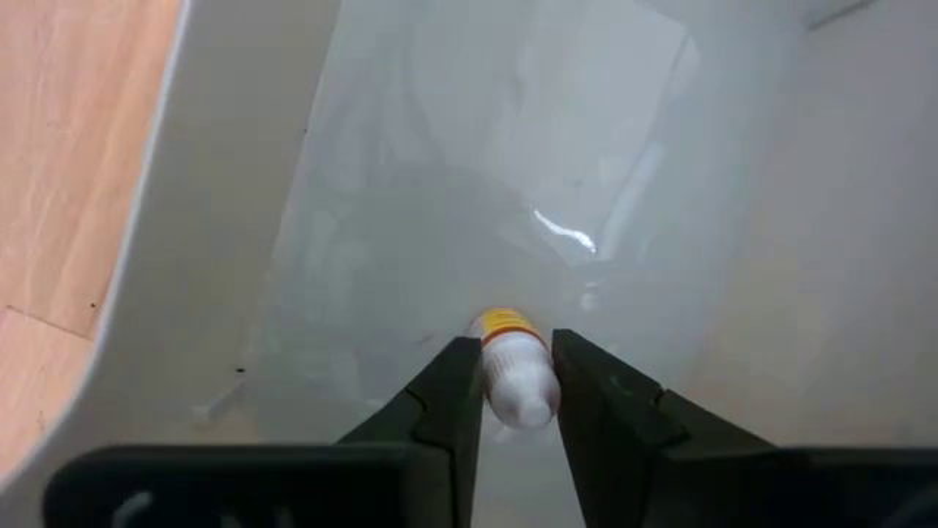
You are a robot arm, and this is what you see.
Centering the tool tip on the small bottle at pixel (512, 371) calls for a sideways translation of 0.2 cm to the left.
From the viewpoint of this photo, the small bottle at pixel (512, 371) is 9.5 cm away.
